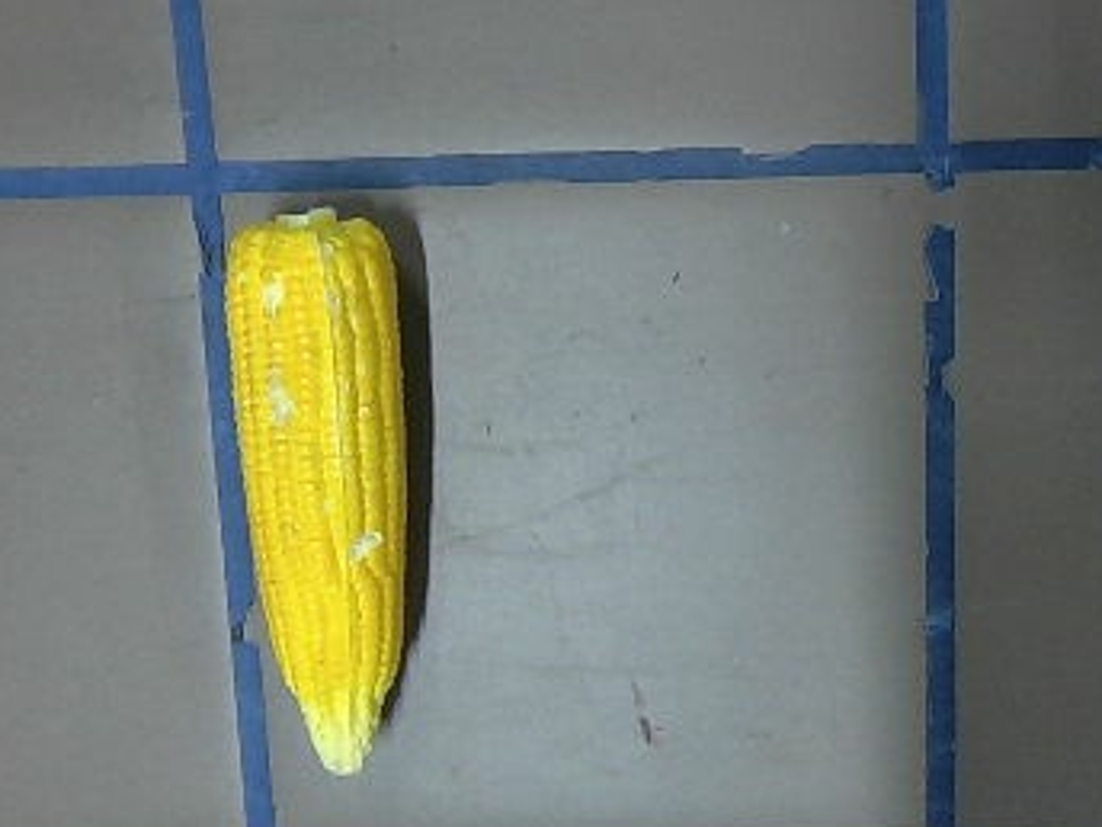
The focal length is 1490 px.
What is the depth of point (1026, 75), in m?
0.472
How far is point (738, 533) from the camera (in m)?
0.503
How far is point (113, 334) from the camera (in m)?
0.497
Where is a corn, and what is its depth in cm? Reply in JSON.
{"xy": [309, 274], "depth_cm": 44.6}
